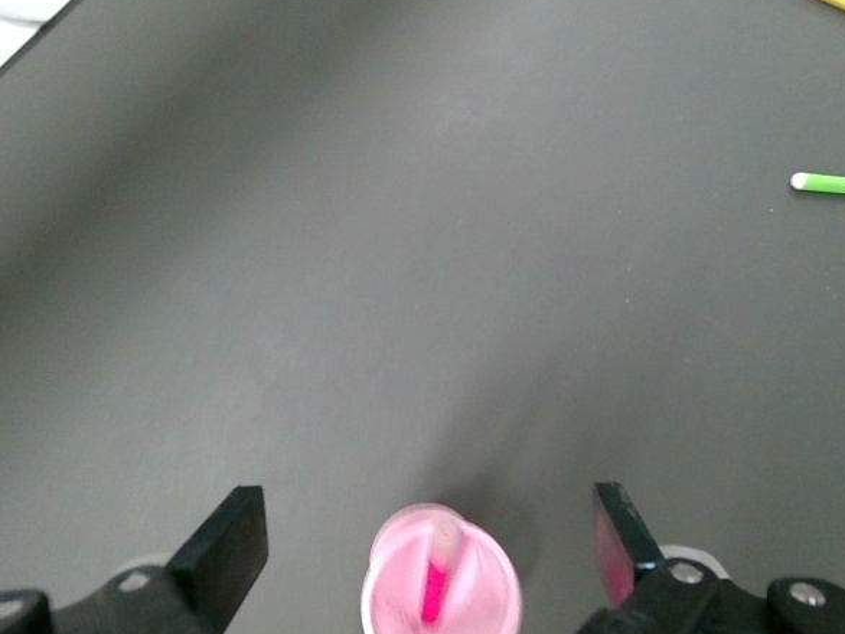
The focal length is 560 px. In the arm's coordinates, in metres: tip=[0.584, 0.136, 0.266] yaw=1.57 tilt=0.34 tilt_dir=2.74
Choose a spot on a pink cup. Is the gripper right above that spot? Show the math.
Pink cup: at (482, 605)
Spot straight below the gripper: (407, 468)
Offset right in the picture ≈ 0.046 m
Offset up in the picture ≈ -0.082 m
Picture right, in the arm's axes = (cos(yaw), sin(yaw)) = (cos(1.57), sin(1.57)) = (0.001, 1.000)
Picture up, in the arm's axes = (-sin(yaw), cos(yaw)) = (-1.000, 0.001)
Move = offset right * picture right + offset up * picture up = 0.046 * (0.001, 1.000) + (-0.082) * (-1.000, 0.001) = (0.082, 0.046) m
New position = tip + move = (0.584, 0.136) + (0.082, 0.046) = (0.666, 0.182) m
Length of the move = sqrt(0.082^2 + 0.046^2) = 0.094 m
Lined up (within 0.02 m)? 0.094 >= 0.02, so no
